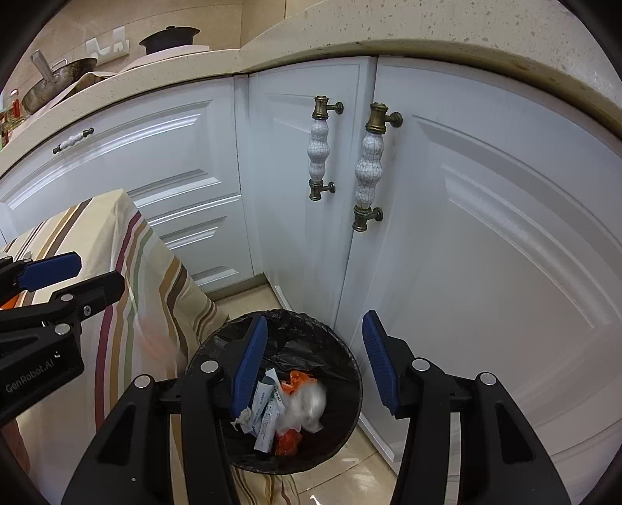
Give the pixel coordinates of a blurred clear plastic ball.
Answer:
(311, 404)

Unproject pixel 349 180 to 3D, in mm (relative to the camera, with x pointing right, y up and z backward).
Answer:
(37, 85, -239)

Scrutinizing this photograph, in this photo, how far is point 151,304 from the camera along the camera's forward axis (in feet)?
0.921

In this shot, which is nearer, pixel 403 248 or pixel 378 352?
pixel 378 352

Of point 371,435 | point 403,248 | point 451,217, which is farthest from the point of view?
point 371,435

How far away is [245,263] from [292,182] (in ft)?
1.454

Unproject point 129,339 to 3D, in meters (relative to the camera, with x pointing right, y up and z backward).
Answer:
(-0.204, -0.087, -0.194)

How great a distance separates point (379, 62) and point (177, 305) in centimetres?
50.0

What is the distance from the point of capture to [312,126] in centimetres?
20.8

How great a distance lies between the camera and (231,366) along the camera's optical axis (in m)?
0.078

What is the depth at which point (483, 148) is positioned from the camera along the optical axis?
0.109 meters

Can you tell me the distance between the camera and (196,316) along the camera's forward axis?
0.490 meters

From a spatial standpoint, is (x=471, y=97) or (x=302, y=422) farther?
(x=302, y=422)

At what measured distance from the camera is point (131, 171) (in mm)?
395

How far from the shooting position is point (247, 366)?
82 mm

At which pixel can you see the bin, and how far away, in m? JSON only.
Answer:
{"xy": [311, 342], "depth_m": 0.409}

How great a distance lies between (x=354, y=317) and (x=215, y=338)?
9.00 inches

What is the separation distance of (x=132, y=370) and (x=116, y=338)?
3.8 centimetres

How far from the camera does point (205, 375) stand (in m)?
0.069
